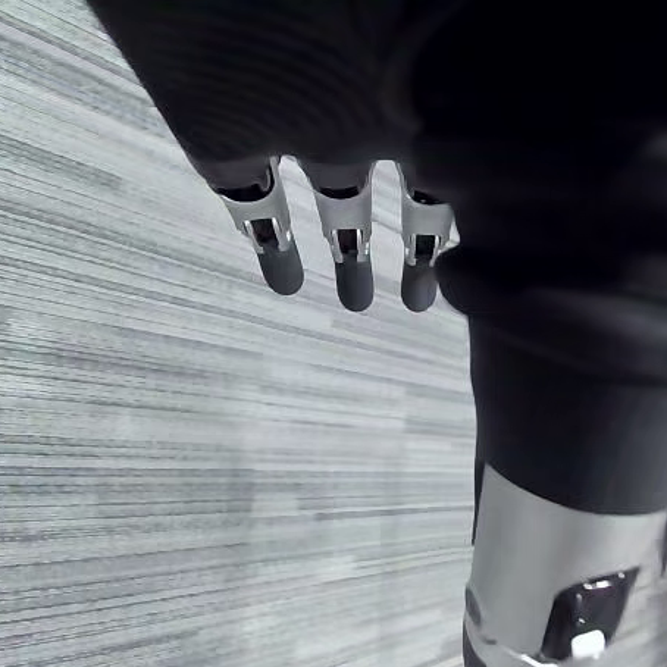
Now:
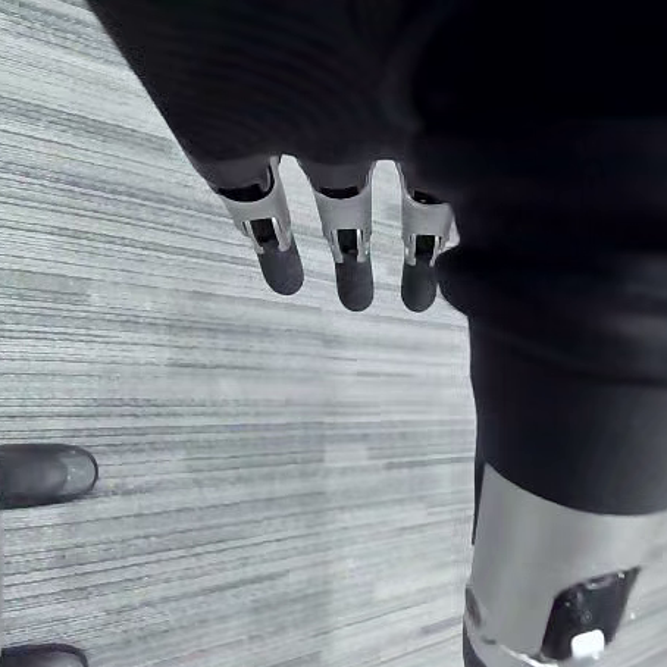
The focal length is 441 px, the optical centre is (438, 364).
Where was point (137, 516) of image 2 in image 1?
[36, 565]
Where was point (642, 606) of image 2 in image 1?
hidden
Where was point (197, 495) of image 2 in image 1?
[105, 545]
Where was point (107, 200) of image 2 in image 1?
[43, 229]
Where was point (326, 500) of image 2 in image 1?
[249, 552]
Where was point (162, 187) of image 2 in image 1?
[106, 220]
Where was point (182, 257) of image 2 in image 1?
[119, 292]
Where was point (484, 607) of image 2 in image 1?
on the gripper
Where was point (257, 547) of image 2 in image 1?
[167, 602]
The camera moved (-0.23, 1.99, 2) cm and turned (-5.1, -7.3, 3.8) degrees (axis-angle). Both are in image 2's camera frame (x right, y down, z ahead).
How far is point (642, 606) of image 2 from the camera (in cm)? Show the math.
Match in image 1: hidden, so can't triangulate
Depth ~ 111.7 cm
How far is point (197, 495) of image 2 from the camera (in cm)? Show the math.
Match in image 1: (105, 545)
Lens distortion: small
With the camera's turn undone = (105, 545) rotated by (5.1, 7.3, -3.8) degrees = (204, 506)
Shift in y = 506 - 495 = 11 px
Pixels from centre = 506 - 364 = 142 px
Depth = (focal length * move down - pixels from centre * move ahead) / shift = (441 * 1.99 - 142 * 2) / 11 = (877.59 - 284) / 11 = 593.59 / 11 = 54.0 cm
